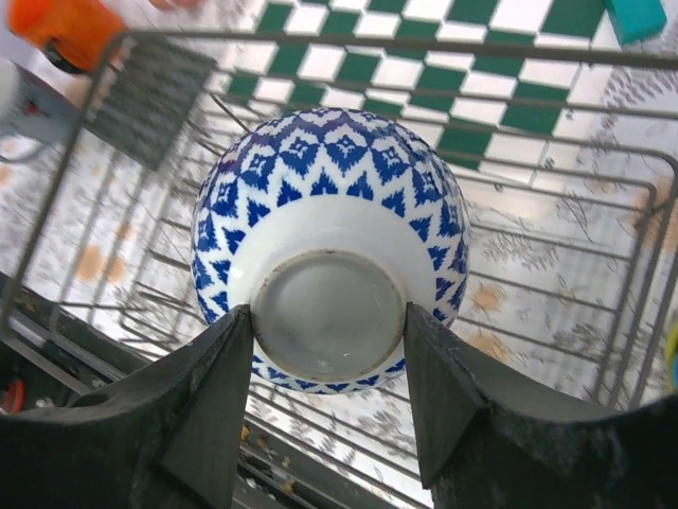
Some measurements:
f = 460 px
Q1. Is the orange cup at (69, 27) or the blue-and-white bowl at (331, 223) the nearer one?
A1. The blue-and-white bowl.

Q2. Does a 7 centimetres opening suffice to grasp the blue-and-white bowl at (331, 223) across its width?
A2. No.

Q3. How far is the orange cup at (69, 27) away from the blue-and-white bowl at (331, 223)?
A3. 19.1 inches.

